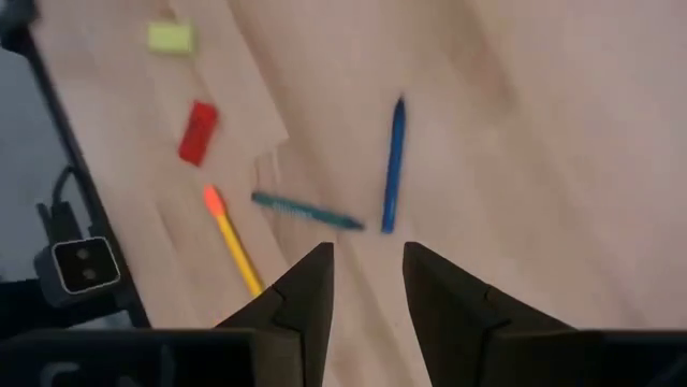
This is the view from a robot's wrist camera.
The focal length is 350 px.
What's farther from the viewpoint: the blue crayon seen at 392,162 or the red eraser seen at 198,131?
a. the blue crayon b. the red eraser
b
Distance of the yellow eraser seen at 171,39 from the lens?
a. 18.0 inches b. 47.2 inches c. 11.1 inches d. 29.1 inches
c
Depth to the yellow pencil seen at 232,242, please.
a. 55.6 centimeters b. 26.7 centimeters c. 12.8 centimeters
b
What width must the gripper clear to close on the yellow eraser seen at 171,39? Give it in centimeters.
2.5 centimeters
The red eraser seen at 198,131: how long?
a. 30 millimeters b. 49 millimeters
b
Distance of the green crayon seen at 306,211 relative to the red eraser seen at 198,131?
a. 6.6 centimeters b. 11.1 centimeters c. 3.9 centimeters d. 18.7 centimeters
b
